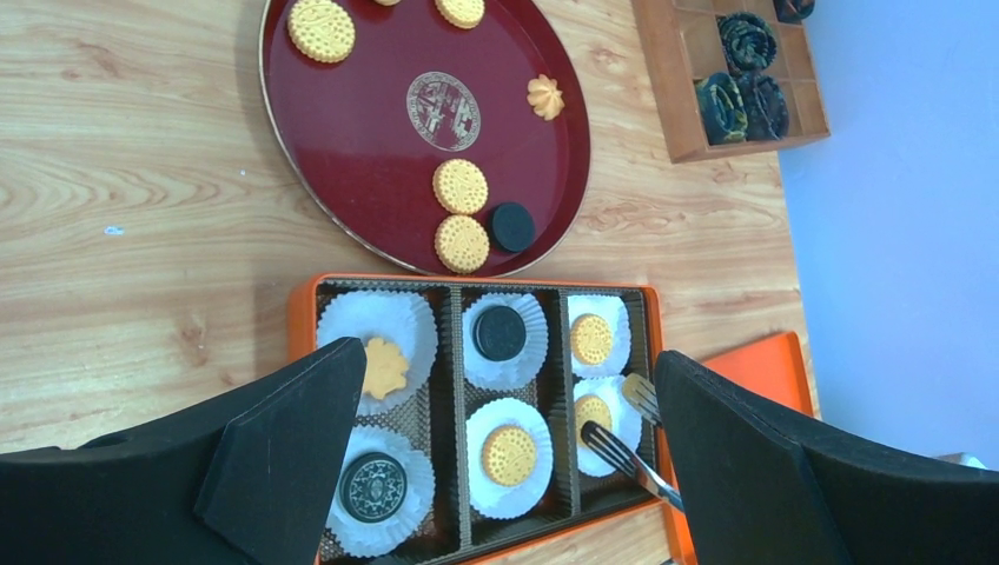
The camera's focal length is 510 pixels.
claw tip to the plate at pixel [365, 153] distance (mm) ... 294
lateral correction for the tan cookie (mm; positive means right) ... 77
axial distance tip to the tan cookie (mm) ... 135
